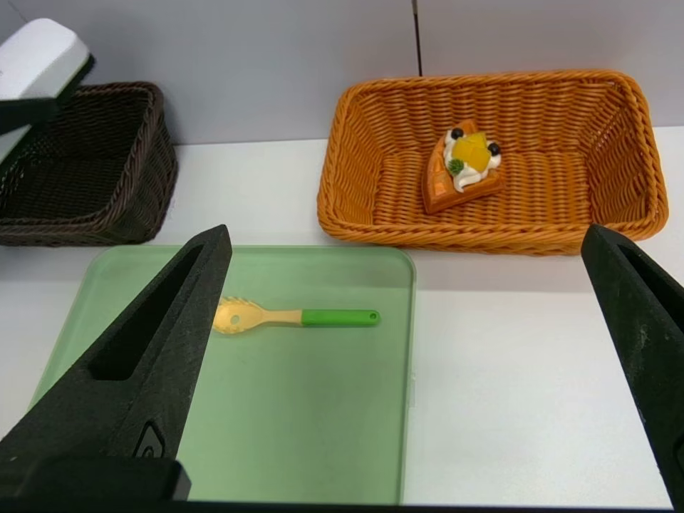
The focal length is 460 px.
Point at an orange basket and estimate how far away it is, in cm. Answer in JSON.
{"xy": [565, 118], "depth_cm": 48.2}
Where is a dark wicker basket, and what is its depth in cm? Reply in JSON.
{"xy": [80, 194], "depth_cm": 59.6}
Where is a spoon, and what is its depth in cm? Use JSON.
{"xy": [242, 314], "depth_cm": 47.2}
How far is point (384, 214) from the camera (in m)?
0.503
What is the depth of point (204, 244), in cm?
10.3
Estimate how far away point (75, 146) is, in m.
0.611
